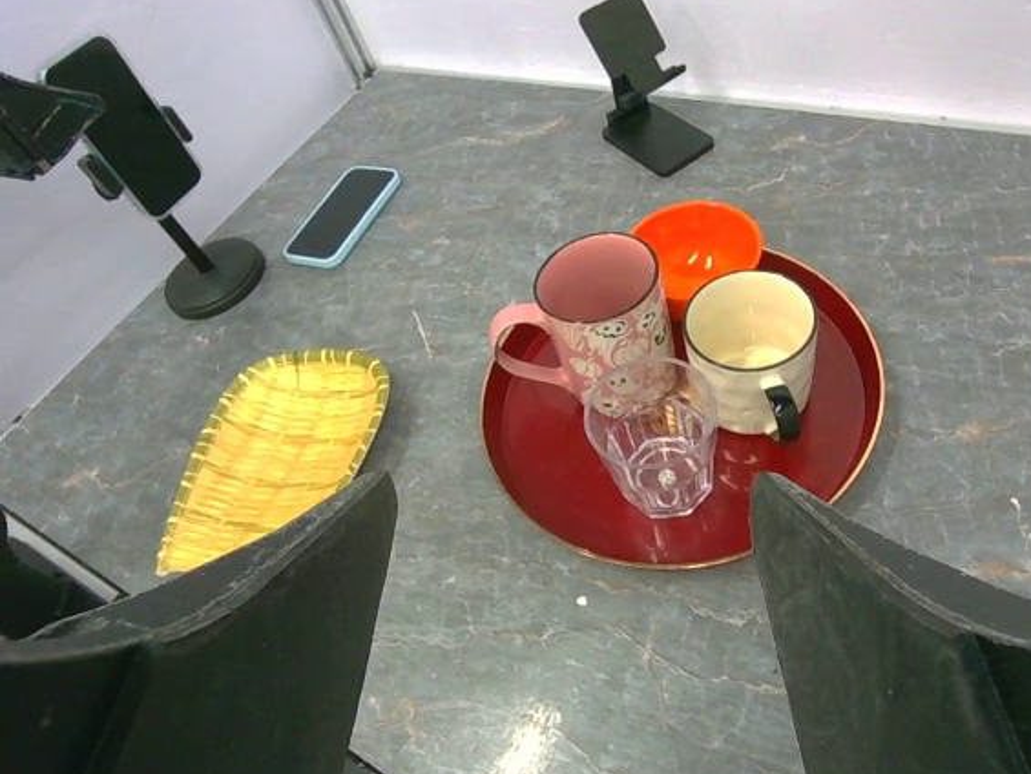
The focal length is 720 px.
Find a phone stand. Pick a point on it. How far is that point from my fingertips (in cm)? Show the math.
Where the fingertips would meet: at (571, 488), depth ≈ 14.9 cm
Phone stand: at (643, 130), depth ≈ 76.7 cm
Ahead = object depth − fingertip depth = 76.7 − 14.9 = 61.8 cm
Right of the fingertips ≈ 6.9 cm
Down from the fingertips ≈ -29.9 cm
Distance = √(ahead² + right² + down²) = √(61.8² + 6.9² + (-29.9)²) = 69.0 cm
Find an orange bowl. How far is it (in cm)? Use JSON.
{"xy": [703, 241], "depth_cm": 59.3}
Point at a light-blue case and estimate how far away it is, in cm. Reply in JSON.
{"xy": [338, 258], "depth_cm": 75.6}
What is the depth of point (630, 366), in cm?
49.9
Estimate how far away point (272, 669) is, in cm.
8.9
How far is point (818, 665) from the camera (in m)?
0.107
